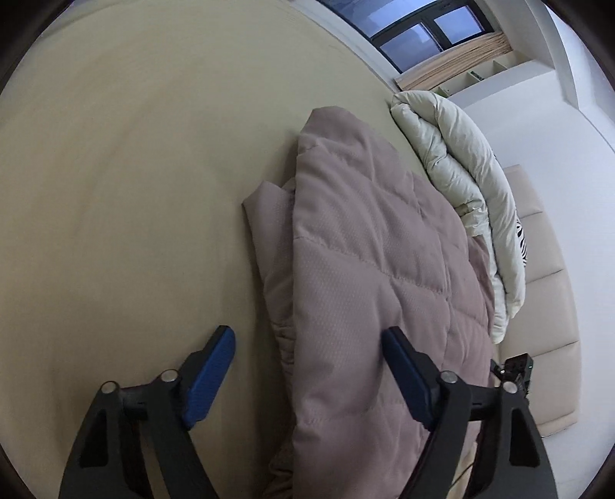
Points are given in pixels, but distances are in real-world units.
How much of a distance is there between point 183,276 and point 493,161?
2.890ft

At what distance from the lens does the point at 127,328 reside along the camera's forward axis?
0.245 feet

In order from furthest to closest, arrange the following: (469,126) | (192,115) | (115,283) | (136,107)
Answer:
(469,126)
(192,115)
(136,107)
(115,283)

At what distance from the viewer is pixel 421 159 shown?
2.223 feet

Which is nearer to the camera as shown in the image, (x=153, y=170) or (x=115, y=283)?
(x=115, y=283)

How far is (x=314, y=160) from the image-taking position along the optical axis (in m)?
0.134

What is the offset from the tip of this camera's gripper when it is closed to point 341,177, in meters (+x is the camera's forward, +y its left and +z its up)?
(0.004, -0.021, 0.088)

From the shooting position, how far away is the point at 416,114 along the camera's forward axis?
643 mm

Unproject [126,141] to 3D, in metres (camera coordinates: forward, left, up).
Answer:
(0.094, 0.108, 0.074)

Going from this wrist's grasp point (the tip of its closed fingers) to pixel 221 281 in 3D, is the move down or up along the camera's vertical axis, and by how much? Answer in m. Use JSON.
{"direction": "up", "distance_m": 0.027}

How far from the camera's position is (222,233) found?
12.5 centimetres

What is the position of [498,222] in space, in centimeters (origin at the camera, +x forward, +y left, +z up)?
(57.0, -61.6, 14.3)

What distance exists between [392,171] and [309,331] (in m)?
0.143

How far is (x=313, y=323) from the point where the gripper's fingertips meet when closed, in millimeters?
39

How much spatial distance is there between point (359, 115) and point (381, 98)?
17.46 inches

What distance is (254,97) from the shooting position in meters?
0.185

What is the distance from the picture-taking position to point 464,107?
4.584ft

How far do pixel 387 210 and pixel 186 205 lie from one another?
0.121 metres

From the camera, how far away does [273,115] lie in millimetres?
196

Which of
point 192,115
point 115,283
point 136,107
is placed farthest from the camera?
point 192,115

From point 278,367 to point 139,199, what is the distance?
0.117 meters

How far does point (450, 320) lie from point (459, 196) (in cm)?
65.9

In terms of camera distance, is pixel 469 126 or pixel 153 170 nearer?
pixel 153 170

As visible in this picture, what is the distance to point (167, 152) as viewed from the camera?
113 mm

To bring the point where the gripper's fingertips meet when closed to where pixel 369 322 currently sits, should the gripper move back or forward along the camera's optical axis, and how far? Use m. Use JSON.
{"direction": "back", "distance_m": 0.024}

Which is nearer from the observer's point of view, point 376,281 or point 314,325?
point 314,325

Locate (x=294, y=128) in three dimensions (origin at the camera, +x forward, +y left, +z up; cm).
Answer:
(21.3, 1.4, 14.2)
